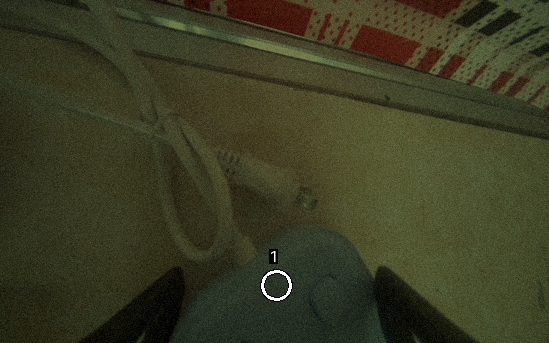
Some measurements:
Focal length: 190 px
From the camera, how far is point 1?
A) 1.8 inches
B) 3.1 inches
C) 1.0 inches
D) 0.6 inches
B
